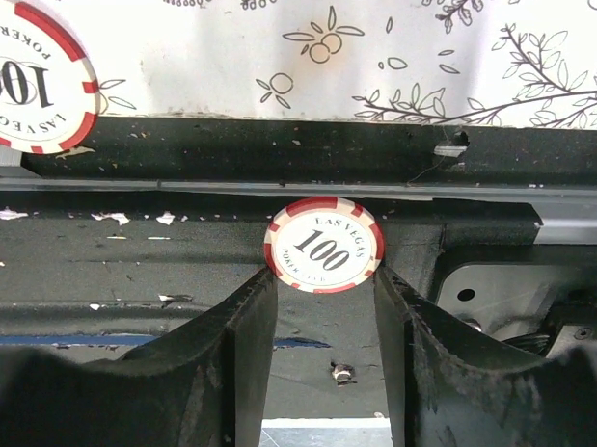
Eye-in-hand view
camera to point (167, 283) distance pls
15.5 centimetres
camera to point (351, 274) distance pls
14.1 centimetres
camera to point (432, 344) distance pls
7.7 centimetres
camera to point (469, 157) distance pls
14.2 centimetres
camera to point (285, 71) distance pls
11.0 centimetres
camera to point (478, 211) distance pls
13.9 centimetres
